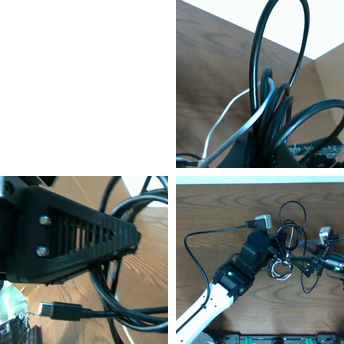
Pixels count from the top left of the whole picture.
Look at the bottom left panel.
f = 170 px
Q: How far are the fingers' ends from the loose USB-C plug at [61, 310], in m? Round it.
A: 0.03 metres.
